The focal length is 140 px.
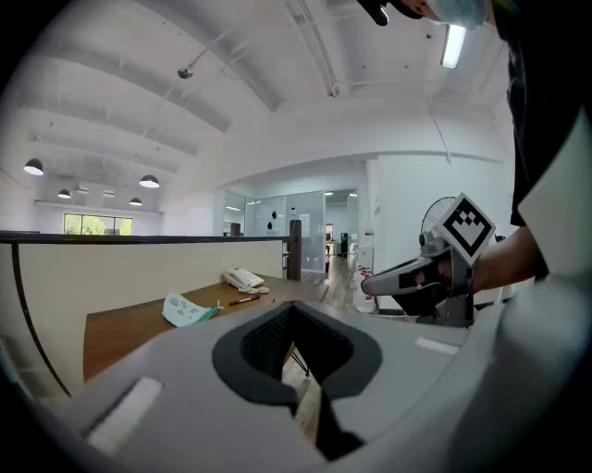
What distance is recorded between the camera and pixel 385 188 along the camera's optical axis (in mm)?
1610

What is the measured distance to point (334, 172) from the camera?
3.677 m

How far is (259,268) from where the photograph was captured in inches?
45.36

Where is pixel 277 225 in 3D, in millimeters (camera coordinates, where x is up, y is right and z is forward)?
(282, -523, 4545)

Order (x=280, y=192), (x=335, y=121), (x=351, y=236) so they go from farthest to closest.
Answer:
(x=280, y=192), (x=351, y=236), (x=335, y=121)

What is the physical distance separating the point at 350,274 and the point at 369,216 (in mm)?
1676

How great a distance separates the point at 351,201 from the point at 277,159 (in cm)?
259.8

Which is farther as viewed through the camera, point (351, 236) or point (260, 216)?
point (260, 216)

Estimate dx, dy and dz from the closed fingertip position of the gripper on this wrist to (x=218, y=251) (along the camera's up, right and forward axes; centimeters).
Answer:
(-5.3, -46.1, 68.1)

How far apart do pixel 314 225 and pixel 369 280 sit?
3.864 meters

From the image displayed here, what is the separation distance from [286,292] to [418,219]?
5.983ft

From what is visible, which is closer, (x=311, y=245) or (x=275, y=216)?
(x=311, y=245)

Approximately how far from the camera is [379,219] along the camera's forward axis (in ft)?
6.521

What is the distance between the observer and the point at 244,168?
2.613 meters

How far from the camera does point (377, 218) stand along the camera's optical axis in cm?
213.5

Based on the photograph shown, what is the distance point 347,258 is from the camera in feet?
13.572

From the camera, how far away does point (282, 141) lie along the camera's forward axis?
227.0 cm

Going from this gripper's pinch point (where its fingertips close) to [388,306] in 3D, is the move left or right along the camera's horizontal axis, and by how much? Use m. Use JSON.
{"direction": "right", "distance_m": 1.281}

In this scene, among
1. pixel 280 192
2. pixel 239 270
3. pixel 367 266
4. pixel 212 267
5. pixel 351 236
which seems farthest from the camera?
pixel 280 192

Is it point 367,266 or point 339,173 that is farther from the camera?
point 339,173

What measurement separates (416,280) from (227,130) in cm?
441.8

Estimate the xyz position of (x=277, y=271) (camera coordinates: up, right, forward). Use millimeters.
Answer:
(-389, -158, 1438)

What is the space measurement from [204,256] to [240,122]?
364.7cm

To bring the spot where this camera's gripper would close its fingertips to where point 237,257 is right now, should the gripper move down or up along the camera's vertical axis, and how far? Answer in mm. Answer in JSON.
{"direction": "down", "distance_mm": 107}

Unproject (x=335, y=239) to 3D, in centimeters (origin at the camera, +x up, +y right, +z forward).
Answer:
(-16.8, 133.5, 428.5)

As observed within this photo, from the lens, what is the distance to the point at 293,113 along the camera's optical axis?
7.270ft

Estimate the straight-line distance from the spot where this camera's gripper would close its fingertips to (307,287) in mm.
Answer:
720
